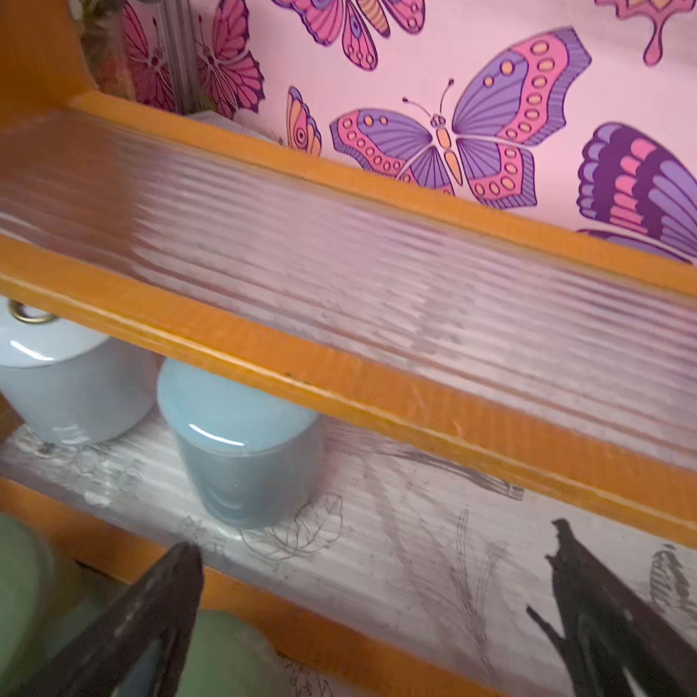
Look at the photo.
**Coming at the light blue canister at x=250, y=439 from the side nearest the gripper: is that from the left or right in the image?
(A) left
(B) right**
(B)

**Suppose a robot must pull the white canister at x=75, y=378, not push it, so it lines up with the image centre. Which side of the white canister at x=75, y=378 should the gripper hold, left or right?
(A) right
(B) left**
(A)

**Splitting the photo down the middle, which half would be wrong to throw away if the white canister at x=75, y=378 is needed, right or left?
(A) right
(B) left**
(B)

